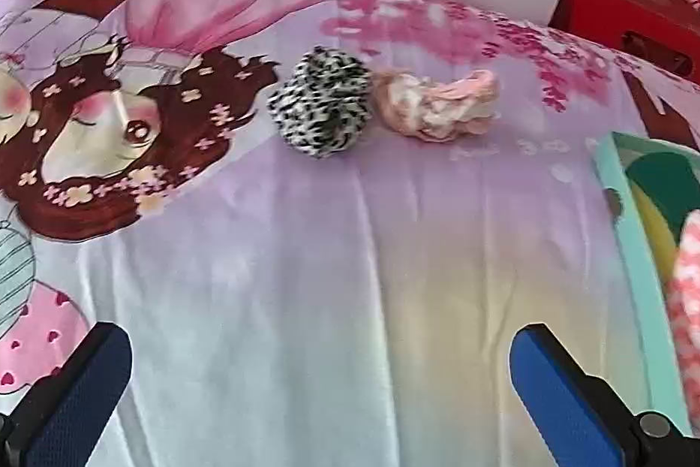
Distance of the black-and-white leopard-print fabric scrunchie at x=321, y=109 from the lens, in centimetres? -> 24.5 cm
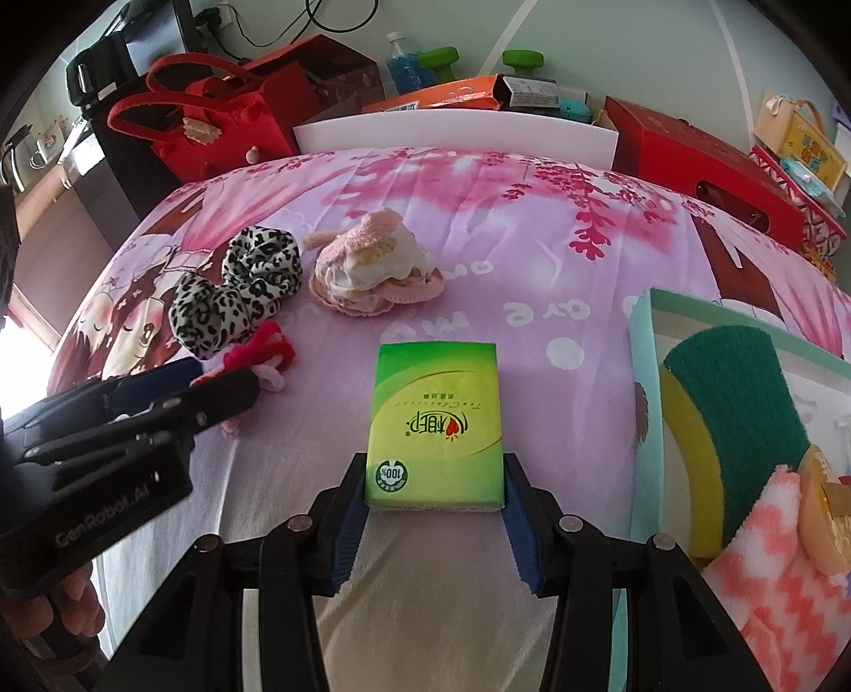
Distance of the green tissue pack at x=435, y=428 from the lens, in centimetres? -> 11.0 cm
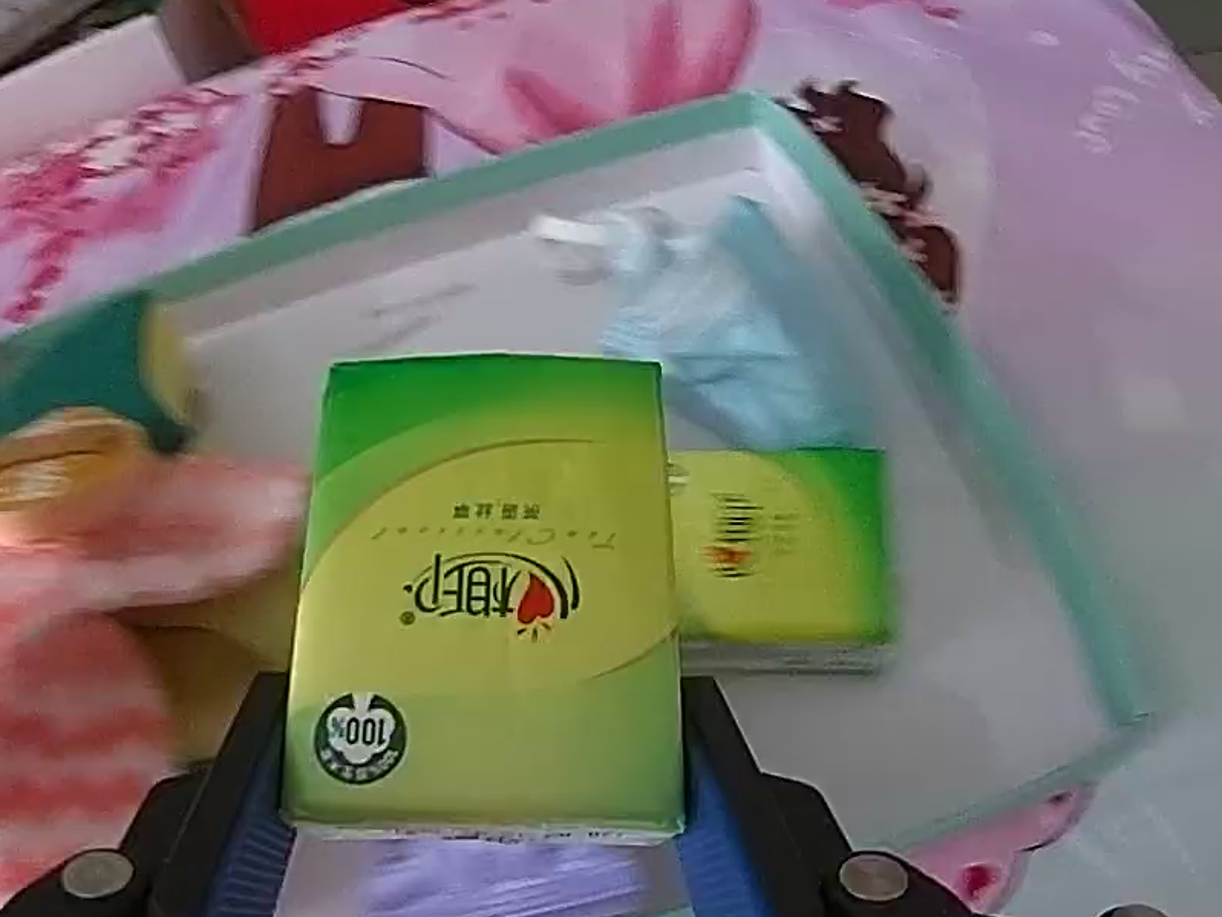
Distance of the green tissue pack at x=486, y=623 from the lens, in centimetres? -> 10.9 cm
